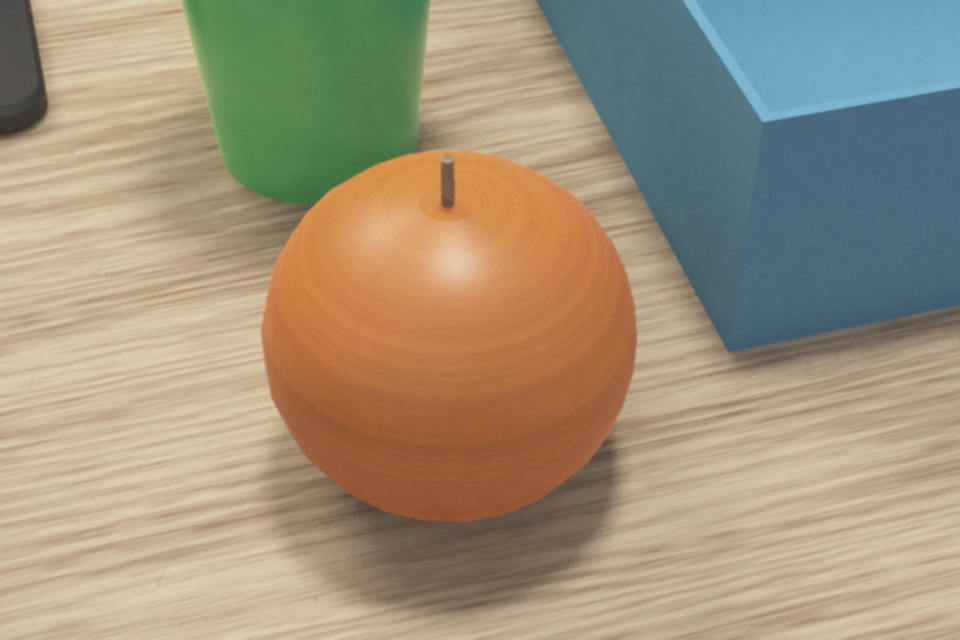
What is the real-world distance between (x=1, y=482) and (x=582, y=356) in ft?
0.41

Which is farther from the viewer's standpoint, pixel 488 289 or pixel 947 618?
pixel 947 618

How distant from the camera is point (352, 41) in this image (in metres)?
0.37

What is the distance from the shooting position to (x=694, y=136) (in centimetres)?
36.0

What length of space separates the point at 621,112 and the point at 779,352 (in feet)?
0.25

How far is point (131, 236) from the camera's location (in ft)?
1.29

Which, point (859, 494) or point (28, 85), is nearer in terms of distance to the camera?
point (859, 494)

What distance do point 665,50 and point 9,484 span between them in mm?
166

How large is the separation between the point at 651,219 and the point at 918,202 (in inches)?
2.74

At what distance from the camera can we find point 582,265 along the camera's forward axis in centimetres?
30.0

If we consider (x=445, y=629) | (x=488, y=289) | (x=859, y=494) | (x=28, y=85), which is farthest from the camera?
(x=28, y=85)

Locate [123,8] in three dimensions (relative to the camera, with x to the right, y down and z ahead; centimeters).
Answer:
(-9.8, -8.5, 46.0)

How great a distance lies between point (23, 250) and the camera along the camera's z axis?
389 millimetres

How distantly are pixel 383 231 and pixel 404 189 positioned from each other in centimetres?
1.1

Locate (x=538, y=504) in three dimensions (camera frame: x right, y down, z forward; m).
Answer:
(0.012, 0.037, 0.335)

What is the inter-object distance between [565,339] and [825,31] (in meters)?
0.19

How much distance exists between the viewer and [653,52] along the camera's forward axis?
37.6 centimetres

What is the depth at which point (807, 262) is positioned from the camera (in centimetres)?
35.2

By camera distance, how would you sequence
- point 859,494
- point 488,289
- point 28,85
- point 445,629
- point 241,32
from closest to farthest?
point 488,289, point 445,629, point 859,494, point 241,32, point 28,85

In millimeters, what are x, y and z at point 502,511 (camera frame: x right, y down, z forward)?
(4, 36, 313)

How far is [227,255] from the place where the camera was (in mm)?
388

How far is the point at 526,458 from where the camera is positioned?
0.30m
